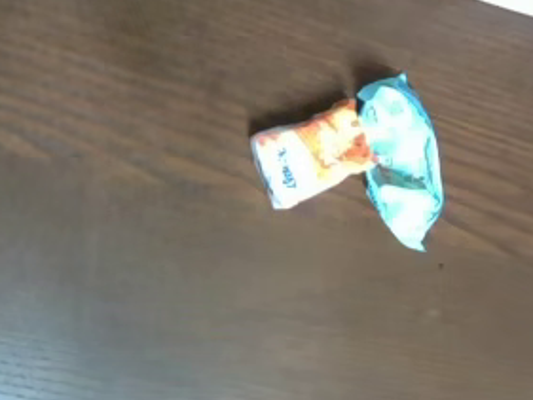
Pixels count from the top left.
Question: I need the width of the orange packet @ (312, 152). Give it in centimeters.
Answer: 4.4 cm

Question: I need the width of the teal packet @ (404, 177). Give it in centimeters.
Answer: 4.4 cm

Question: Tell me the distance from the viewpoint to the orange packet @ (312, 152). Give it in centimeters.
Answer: 39.8 cm

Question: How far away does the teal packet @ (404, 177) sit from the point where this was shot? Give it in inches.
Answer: 16.3 in

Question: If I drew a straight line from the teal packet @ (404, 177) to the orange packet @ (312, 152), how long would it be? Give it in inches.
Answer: 2.7 in

